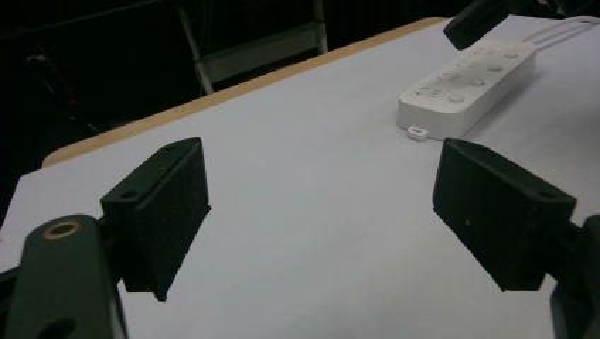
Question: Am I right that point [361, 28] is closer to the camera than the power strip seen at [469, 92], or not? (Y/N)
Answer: N.

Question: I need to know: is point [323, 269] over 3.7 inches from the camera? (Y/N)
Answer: Y.

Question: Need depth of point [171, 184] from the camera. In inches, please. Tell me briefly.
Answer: Point [171, 184] sits 3.2 inches from the camera.

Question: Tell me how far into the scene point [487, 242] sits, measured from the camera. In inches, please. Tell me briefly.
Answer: The distance between the lens and point [487, 242] is 3.3 inches.

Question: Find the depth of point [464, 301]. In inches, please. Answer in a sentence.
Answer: The estimated depth of point [464, 301] from the camera is 6.9 inches.

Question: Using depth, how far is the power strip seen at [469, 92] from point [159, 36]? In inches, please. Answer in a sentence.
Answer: A straight line from the power strip seen at [469, 92] to point [159, 36] would be 68.1 inches long.

